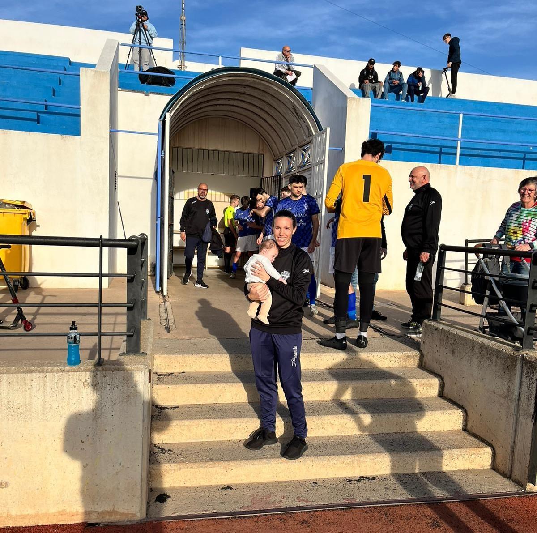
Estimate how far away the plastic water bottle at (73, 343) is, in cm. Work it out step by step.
Endpoints: (73, 320), (73, 366)
Real size: about 31.6 cm
Size in the image = 366 - 320 = 46 px
Focal length: about 470 px
Distance = focal length * real size / size in the image = 470 * 31.6 / 46 = 322.9 cm
